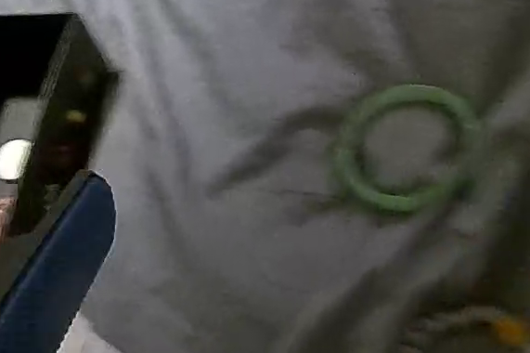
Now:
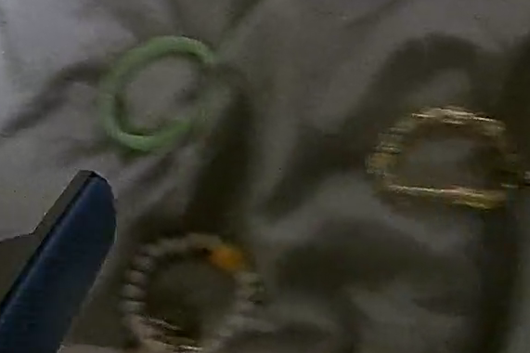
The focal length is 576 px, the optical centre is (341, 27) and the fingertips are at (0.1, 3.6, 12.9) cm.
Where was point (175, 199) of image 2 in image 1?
[464, 270]
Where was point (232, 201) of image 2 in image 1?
[520, 272]
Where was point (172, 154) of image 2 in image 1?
[442, 219]
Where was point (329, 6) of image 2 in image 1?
out of view
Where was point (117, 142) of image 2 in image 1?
[363, 200]
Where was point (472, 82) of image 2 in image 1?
out of view
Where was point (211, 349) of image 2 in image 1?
out of view
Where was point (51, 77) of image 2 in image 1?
[275, 122]
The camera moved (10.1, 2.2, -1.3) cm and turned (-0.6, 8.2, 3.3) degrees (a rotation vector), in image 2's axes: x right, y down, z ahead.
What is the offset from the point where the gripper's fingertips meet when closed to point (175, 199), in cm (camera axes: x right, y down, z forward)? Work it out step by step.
Match in image 1: (464, 270)
Lens distortion: too large to triangulate
Estimated depth ≈ 24.8 cm
Right of the camera ≈ -7.6 cm
Down from the camera ≈ 7.9 cm
Offset = (right, down, depth) − fingertips = (-7.6, 7.9, 24.8) − (0.1, 3.6, 12.9) = (-7.7, 4.3, 11.9) cm
If I closed now, would that point be between the fingertips? no
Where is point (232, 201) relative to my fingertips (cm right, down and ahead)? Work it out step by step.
Match in image 1: (520, 272)
Lens distortion: too large to triangulate
Estimated depth ≈ 25.4 cm
Right of the camera ≈ -5.0 cm
Down from the camera ≈ 8.0 cm
Offset = (right, down, depth) − fingertips = (-5.0, 8.0, 25.4) − (0.1, 3.6, 12.9) = (-5.1, 4.4, 12.5) cm
If I closed now, would that point be between the fingertips? no
